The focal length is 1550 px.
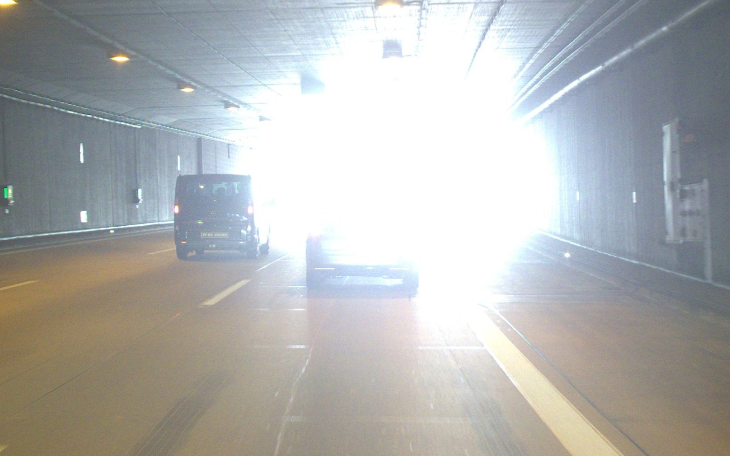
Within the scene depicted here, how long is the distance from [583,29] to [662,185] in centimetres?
705

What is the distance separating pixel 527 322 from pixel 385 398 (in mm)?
7642

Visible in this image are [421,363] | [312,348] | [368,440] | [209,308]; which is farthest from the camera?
[209,308]

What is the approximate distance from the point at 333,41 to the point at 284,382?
2423 cm

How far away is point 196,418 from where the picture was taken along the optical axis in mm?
10602

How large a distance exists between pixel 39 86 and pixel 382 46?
12.4 meters

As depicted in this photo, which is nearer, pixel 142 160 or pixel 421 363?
pixel 421 363

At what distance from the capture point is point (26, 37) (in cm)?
3313

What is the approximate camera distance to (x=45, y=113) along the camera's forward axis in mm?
48479

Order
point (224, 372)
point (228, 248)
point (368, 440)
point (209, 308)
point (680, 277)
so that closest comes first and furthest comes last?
point (368, 440)
point (224, 372)
point (209, 308)
point (680, 277)
point (228, 248)

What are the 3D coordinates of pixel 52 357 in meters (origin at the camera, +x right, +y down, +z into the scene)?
(-2.91, 1.20, 14.41)

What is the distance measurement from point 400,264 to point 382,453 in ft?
45.0

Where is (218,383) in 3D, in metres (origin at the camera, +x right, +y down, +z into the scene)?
(-1.19, 1.26, 12.65)

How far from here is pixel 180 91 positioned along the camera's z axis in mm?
50745

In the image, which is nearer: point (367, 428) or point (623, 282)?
point (367, 428)

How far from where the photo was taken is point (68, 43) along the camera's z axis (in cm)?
3482

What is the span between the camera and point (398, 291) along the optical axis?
24695 millimetres

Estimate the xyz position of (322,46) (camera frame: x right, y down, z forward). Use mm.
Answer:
(-1029, -4377, 37546)

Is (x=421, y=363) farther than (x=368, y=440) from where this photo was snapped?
Yes

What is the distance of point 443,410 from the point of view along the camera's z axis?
1110 centimetres

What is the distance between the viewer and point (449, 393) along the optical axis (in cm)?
1217

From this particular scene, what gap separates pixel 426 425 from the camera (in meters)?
10.4

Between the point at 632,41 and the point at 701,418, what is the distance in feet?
64.4
